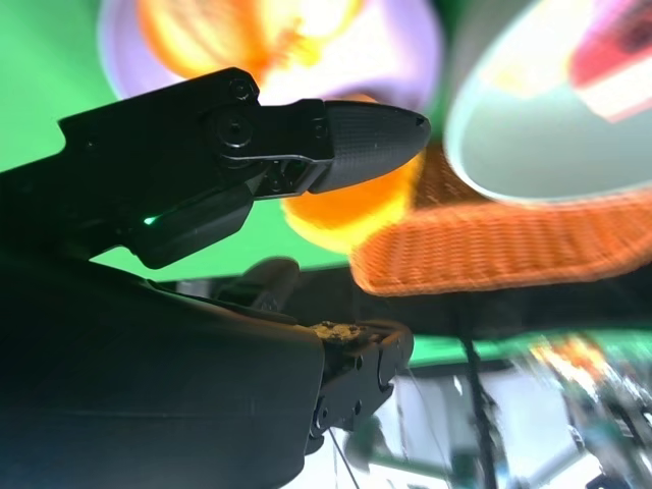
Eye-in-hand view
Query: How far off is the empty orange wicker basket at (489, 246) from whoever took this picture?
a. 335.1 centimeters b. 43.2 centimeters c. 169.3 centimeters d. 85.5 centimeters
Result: b. 43.2 centimeters
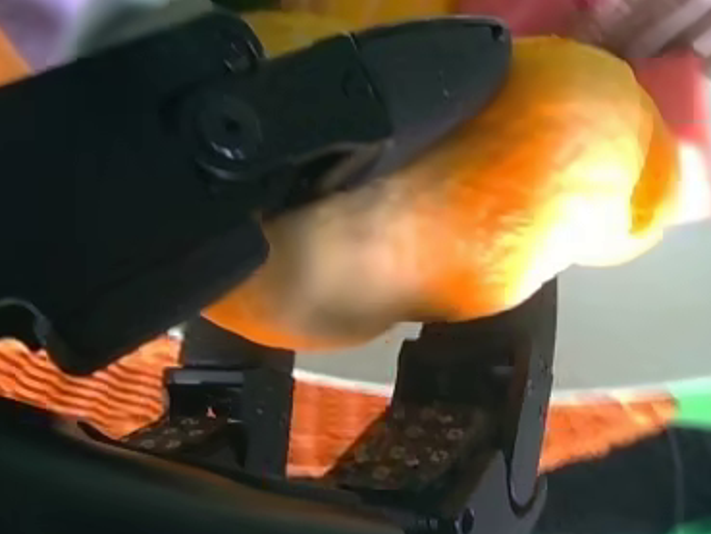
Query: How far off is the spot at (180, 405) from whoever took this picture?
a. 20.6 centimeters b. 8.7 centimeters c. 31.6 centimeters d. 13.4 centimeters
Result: d. 13.4 centimeters
